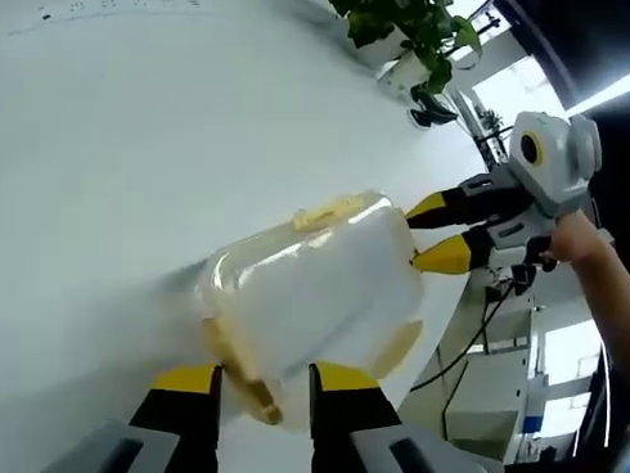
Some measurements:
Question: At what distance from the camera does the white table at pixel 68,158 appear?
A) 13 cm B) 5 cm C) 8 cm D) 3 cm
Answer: A)

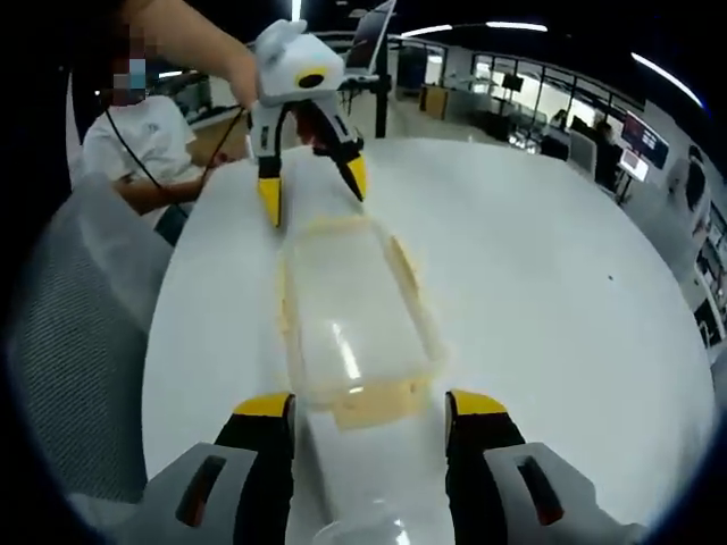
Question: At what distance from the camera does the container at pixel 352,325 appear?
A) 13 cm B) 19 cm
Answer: B)

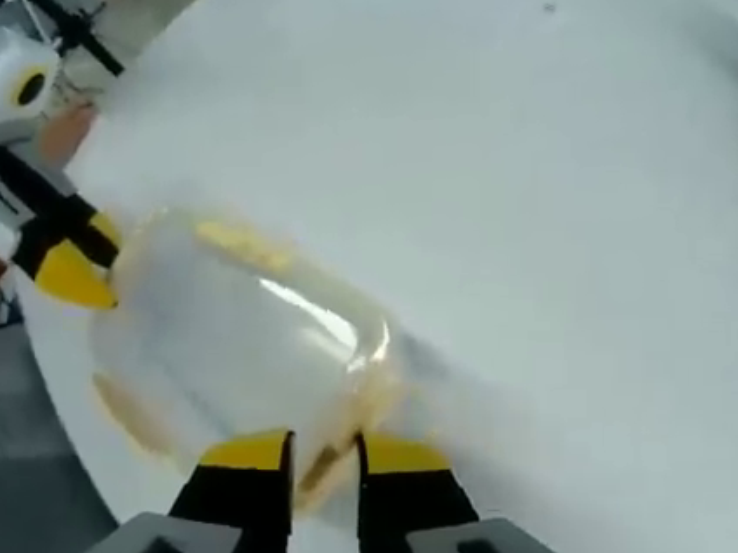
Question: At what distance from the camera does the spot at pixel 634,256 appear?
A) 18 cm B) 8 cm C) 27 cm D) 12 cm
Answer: A)

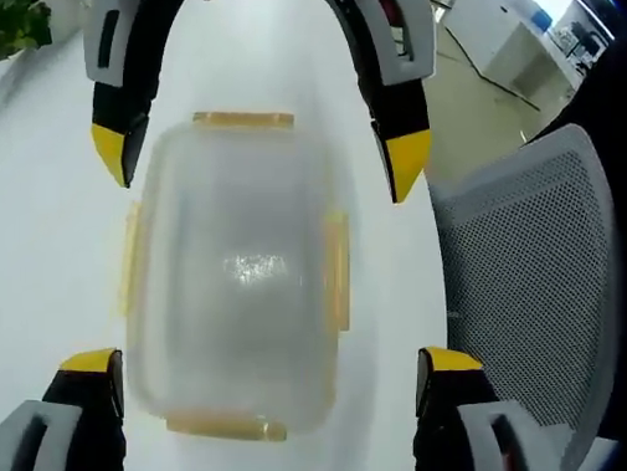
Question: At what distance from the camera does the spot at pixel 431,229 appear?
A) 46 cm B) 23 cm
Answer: B)

